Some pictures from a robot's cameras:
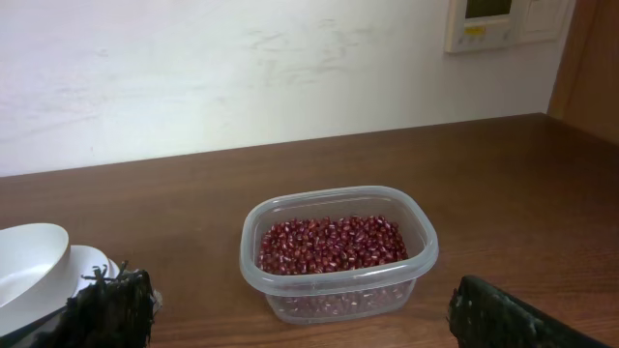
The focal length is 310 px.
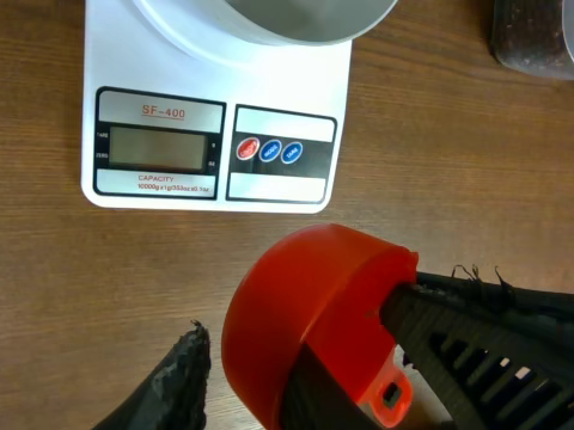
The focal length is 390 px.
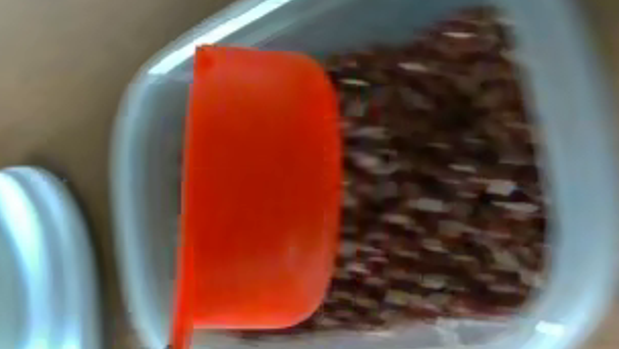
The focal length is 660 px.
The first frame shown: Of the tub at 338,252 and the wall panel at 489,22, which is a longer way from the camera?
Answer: wall panel
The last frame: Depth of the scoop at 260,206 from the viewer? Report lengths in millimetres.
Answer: 101
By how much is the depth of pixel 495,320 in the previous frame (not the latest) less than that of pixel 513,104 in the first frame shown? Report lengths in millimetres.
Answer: 554
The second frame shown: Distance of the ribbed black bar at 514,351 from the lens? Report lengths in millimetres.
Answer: 97
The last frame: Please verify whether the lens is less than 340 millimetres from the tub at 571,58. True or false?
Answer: true
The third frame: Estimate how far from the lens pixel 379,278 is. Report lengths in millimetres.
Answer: 213
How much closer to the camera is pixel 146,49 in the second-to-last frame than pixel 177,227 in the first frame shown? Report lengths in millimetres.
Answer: 221
